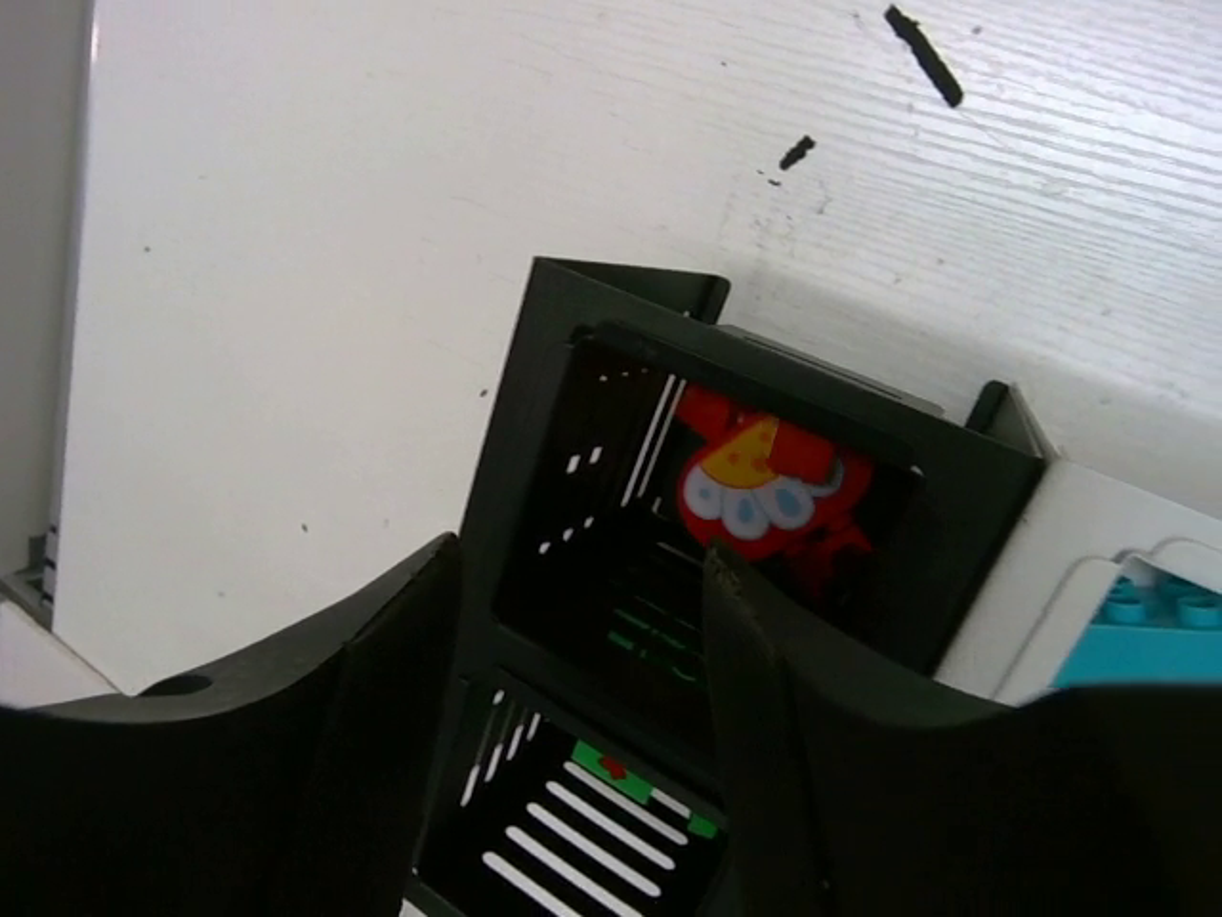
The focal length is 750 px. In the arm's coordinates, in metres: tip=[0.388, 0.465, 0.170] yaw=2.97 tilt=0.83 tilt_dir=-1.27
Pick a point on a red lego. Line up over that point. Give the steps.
Red lego: pixel (764, 488)
Where the gripper would land: (716, 482)
Error right in the image ≈ 0.015 m
Error up in the image ≈ 0.000 m
Image right, in the arm's axes = (cos(yaw), sin(yaw)) = (cos(2.97), sin(2.97)) = (-0.985, 0.171)
Image up, in the arm's axes = (-sin(yaw), cos(yaw)) = (-0.171, -0.985)
Move = error right × image right + error up × image up = 0.015 × (-0.985, 0.171) + 0.000 × (-0.171, -0.985) = (-0.015, 0.003) m
New position = tip + move = (0.388, 0.465) + (-0.015, 0.003) = (0.373, 0.468) m
Length of the move = √((-0.015)² + 0.003²) = 0.015 m
Lined up before the move (within 0.02 m)? 0.015 < 0.02, so yes
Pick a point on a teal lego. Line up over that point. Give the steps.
Teal lego: pixel (1146, 640)
Where the gripper would land: (716, 482)
Error right in the image ≈ 0.113 m
Error up in the image ≈ -0.033 m
Image right, in the arm's axes = (cos(yaw), sin(yaw)) = (cos(2.97), sin(2.97)) = (-0.985, 0.171)
Image up, in the arm's axes = (-sin(yaw), cos(yaw)) = (-0.171, -0.985)
Move = error right × image right + error up × image up = 0.113 × (-0.985, 0.171) + (-0.033) × (-0.171, -0.985) = (-0.106, 0.052) m
New position = tip + move = (0.388, 0.465) + (-0.106, 0.052) = (0.282, 0.517) m
Length of the move = √((-0.106)² + 0.052²) = 0.118 m
Lined up before the move (within 0.02 m)? 0.118 ≥ 0.02, so no
